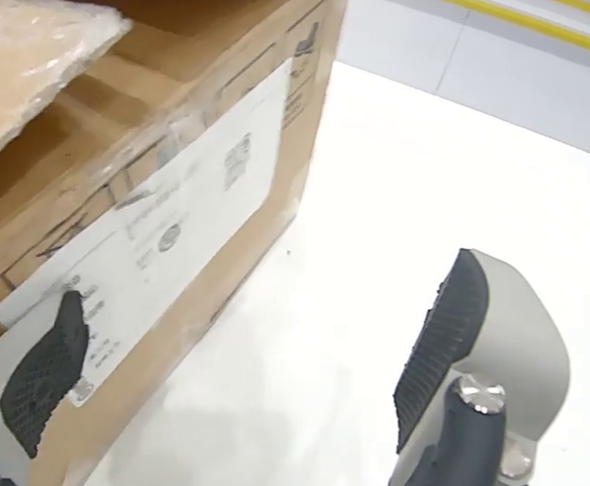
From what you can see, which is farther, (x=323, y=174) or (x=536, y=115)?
(x=536, y=115)

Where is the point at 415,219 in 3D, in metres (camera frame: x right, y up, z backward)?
(0.081, 0.011, -0.313)

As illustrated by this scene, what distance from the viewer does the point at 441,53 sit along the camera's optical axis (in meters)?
1.52

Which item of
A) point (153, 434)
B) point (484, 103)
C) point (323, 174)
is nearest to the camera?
point (153, 434)

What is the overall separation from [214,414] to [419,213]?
0.19 metres

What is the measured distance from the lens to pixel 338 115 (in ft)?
1.17

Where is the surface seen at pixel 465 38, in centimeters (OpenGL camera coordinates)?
(59.1, 69.5, -158.8)

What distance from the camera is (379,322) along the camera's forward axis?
10.60 inches

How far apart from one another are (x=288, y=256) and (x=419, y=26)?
157.9cm

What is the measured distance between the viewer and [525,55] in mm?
1579

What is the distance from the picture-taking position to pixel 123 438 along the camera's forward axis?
0.22 meters

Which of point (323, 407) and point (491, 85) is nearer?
point (323, 407)

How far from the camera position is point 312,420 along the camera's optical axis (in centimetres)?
23.5

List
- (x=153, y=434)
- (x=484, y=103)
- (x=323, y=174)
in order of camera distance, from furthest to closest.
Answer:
(x=484, y=103)
(x=323, y=174)
(x=153, y=434)

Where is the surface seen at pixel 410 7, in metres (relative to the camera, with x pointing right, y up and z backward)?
(0.423, 0.844, -1.658)

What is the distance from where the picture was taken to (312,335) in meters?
0.26

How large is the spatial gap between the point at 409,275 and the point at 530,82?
58.22 inches

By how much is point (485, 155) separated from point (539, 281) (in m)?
0.11

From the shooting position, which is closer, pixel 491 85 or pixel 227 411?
pixel 227 411

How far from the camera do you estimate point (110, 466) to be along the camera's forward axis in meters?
0.21

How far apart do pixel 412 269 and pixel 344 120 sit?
133 millimetres

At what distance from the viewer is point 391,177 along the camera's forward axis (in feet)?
1.08

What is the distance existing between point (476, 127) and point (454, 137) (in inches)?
0.97
